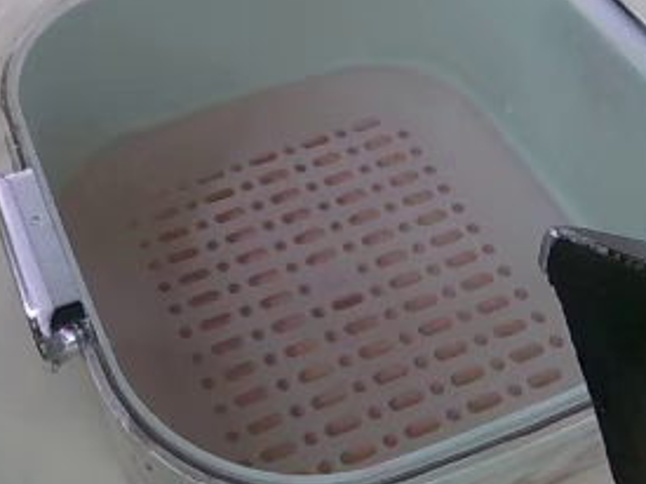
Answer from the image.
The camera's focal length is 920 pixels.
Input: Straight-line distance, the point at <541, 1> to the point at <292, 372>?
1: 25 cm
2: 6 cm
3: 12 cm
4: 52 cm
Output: 3
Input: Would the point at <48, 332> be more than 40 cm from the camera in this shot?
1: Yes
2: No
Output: 2
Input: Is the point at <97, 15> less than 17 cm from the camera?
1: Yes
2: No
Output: 2
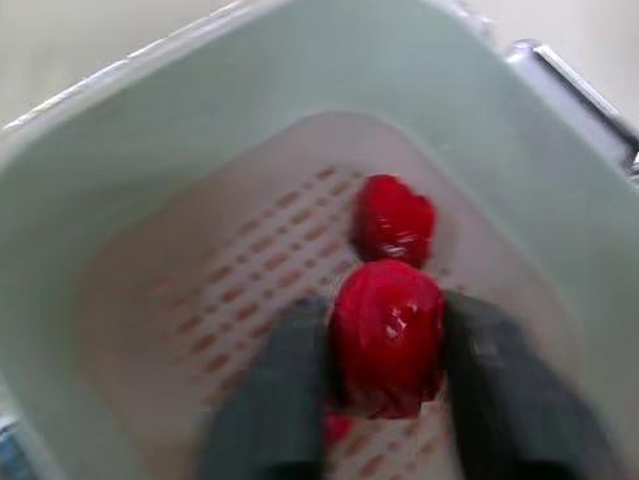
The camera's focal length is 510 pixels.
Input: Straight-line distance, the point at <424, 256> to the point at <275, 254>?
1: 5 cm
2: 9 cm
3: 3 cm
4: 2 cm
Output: 1
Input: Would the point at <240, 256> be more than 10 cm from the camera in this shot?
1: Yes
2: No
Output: 1
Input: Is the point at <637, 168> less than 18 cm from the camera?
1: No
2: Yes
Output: 2
